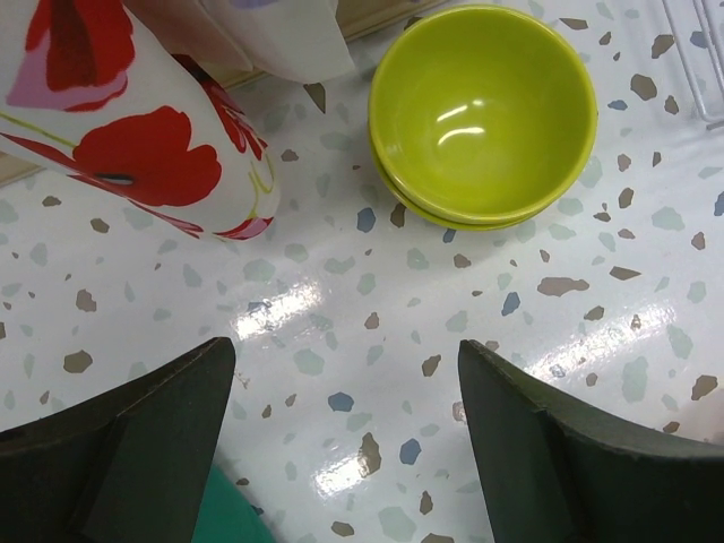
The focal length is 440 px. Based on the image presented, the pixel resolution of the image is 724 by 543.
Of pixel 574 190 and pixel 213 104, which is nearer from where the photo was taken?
pixel 213 104

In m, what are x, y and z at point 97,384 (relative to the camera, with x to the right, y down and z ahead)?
(-0.173, 0.070, 0.279)

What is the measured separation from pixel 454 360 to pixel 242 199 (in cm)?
15.9

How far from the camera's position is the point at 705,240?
0.885 feet

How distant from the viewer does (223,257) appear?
282 millimetres

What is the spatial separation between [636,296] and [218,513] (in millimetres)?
276

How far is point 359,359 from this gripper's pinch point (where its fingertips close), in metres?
0.128

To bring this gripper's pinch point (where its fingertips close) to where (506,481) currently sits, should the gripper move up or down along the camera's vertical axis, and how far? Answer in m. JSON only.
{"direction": "down", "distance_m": 0.023}

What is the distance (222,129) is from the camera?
15.7 centimetres

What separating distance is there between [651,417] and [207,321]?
0.278 metres

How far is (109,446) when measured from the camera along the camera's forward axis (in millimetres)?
76

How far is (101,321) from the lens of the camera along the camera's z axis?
0.282 metres

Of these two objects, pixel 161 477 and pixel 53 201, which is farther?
pixel 53 201

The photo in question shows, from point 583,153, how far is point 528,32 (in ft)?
0.226

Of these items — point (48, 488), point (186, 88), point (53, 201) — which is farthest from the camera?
point (53, 201)

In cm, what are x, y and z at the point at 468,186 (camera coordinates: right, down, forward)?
(5.7, -5.1, 25.1)

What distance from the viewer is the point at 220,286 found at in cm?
28.1

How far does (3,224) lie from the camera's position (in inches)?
11.45

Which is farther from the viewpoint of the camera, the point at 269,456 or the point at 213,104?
the point at 269,456

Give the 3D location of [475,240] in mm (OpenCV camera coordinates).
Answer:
(67, -22, 276)

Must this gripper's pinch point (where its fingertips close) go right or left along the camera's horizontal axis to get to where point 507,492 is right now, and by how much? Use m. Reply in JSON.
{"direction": "right", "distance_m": 0.039}

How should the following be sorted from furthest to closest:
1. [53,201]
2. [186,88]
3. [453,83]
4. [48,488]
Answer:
[53,201]
[453,83]
[186,88]
[48,488]

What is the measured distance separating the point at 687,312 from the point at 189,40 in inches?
12.06

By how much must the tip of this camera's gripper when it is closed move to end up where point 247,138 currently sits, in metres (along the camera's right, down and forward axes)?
(-0.044, -0.082, 0.038)

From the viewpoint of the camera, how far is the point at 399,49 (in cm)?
21.7

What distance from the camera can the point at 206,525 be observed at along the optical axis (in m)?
0.232

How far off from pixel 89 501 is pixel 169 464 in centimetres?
2.9
